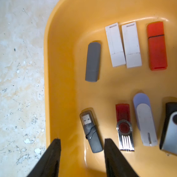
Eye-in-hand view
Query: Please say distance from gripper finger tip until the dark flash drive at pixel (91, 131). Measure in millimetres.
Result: 59 millimetres
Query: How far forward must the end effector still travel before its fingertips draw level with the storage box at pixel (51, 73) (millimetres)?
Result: 51 millimetres
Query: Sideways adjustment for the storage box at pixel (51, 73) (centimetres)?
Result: Left 3.1 centimetres
